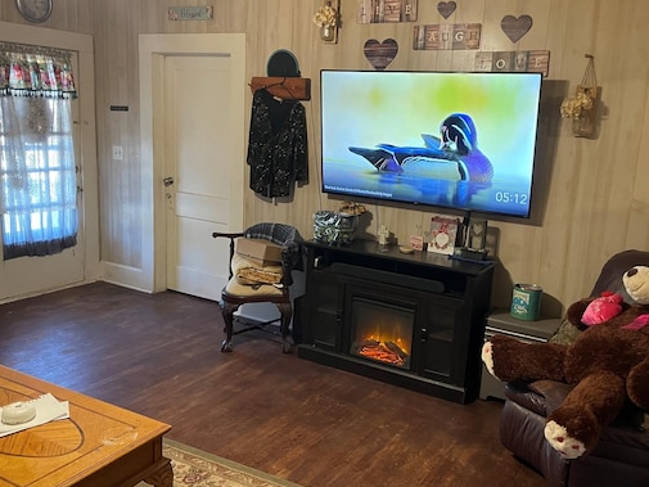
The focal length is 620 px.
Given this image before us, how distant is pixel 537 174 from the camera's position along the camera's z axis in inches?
137

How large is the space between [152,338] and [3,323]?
3.65 feet

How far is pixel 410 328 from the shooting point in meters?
3.65

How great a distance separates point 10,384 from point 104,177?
10.7ft

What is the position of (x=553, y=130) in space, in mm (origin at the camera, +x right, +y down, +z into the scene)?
(1280, -633, 3391)

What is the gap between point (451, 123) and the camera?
353 cm

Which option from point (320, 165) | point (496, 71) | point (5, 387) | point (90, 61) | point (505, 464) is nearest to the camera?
point (5, 387)

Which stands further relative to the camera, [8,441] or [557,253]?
[557,253]

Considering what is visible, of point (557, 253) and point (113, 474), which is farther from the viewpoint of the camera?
point (557, 253)

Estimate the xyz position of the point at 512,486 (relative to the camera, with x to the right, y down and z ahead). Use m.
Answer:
(0.82, 1.06, 2.70)

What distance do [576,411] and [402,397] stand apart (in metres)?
1.42

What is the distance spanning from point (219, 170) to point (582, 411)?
3.38 metres

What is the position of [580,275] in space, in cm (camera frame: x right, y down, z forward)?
(145, 18, 345)

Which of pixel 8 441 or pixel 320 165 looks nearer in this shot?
pixel 8 441

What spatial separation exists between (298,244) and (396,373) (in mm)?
1064

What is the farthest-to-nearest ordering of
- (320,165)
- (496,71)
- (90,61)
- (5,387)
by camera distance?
(90,61) > (320,165) > (496,71) > (5,387)

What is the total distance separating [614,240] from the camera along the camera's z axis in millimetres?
3329

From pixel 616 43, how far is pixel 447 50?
93 centimetres

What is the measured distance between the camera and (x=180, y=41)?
4.71 m

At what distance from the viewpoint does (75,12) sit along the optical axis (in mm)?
4976

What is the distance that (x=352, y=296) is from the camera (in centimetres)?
380

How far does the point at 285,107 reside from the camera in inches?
168

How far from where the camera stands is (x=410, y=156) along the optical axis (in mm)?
3725
